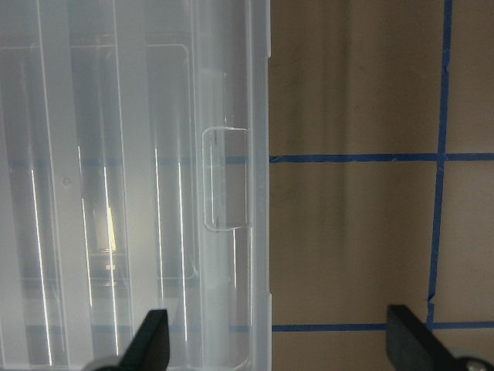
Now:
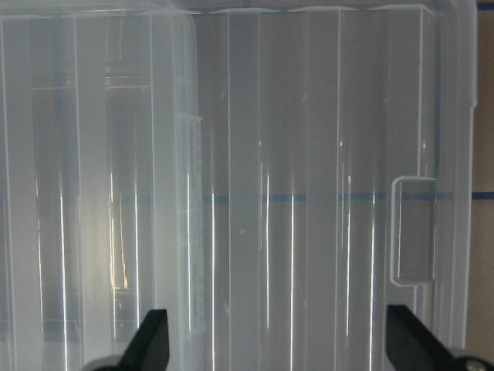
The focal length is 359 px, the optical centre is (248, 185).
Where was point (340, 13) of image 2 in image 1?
out of view
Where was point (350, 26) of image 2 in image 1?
out of view
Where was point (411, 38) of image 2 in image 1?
out of view
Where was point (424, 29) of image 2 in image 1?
out of view
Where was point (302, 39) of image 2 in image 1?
out of view
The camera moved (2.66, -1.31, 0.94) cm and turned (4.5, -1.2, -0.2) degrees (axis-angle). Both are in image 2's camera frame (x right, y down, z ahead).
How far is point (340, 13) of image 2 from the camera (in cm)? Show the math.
In image 1: out of view, so can't triangulate
Estimated depth ≈ 44.8 cm
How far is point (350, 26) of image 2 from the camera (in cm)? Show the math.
In image 1: out of view, so can't triangulate
Estimated depth ≈ 44.9 cm
